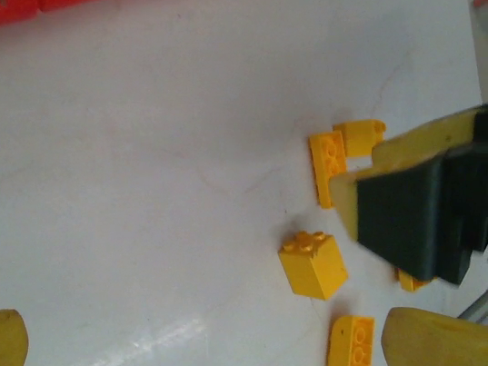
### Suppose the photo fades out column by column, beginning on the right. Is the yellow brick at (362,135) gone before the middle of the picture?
yes

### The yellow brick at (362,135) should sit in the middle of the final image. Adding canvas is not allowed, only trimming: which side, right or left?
left

